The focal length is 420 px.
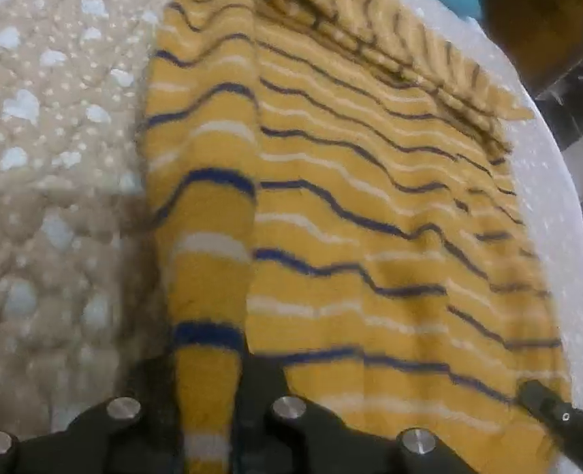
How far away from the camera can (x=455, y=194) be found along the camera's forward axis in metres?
0.286

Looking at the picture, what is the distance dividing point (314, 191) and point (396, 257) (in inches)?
2.17

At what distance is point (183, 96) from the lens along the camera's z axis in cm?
16.0

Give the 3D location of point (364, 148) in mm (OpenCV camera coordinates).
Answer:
(43, -49, 233)

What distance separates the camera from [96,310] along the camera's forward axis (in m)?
0.120

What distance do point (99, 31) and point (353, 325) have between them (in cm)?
17.7

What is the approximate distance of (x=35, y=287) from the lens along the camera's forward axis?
110mm

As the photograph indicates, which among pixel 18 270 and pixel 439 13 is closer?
pixel 18 270

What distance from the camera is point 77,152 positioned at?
0.435 ft

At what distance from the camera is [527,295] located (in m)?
0.281

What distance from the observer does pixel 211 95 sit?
6.24 inches

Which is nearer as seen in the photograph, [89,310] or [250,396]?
[250,396]

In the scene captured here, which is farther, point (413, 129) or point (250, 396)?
point (413, 129)

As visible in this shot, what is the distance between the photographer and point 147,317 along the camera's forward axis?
0.131 metres

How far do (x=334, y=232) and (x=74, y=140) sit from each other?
4.56 inches

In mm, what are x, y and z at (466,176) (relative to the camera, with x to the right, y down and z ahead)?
(139, -45, 306)

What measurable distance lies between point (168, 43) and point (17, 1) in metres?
0.082
